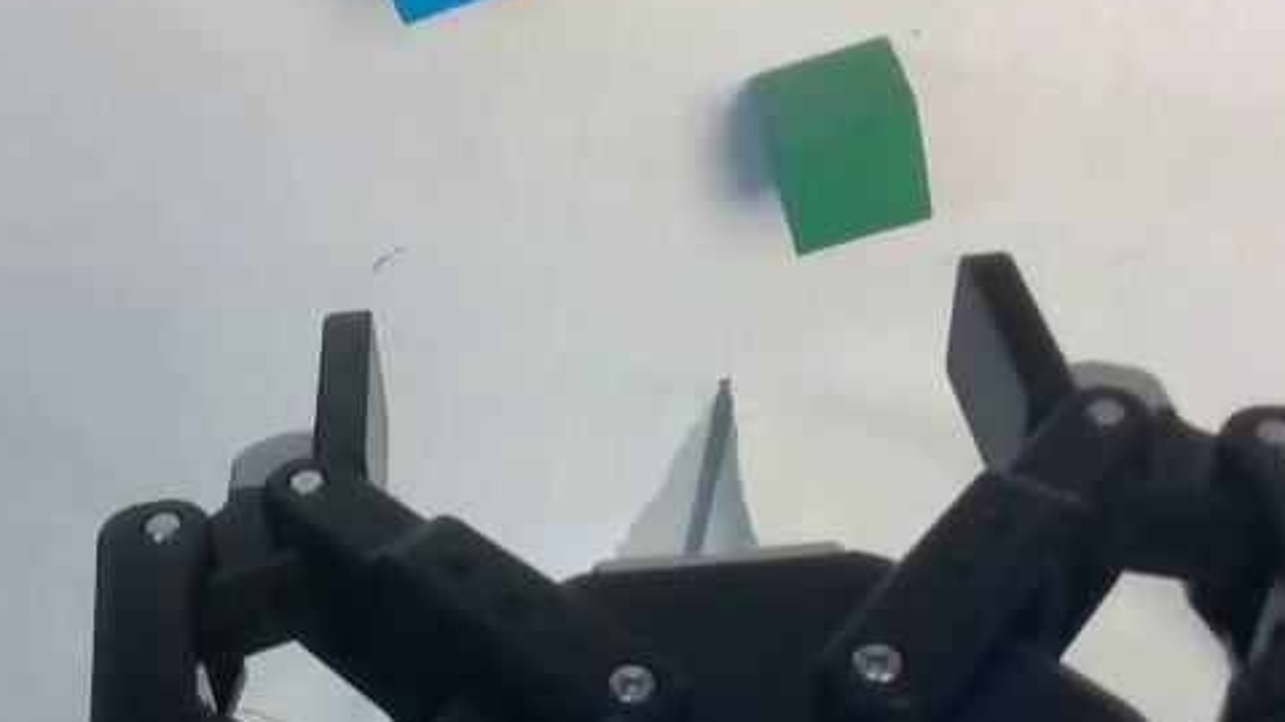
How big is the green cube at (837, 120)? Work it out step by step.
True size ≈ 6.6 cm
Edges: (820, 57), (870, 233)
Size in pixels = √((870 − 820)² + (233 − 57)²) = 183 px
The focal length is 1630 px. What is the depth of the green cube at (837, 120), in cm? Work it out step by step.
Distance from the camera = focal length × true size ÷ size in pixels = 1630 × 6.6 ÷ 183 = 58.8 cm
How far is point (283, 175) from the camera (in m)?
0.630
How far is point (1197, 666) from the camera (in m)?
0.826
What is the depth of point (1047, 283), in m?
0.668
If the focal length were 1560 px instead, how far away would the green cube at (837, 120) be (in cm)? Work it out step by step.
Distance from the camera = focal length × true size ÷ size in pixels = 1560 × 6.6 ÷ 183 = 56.3 cm
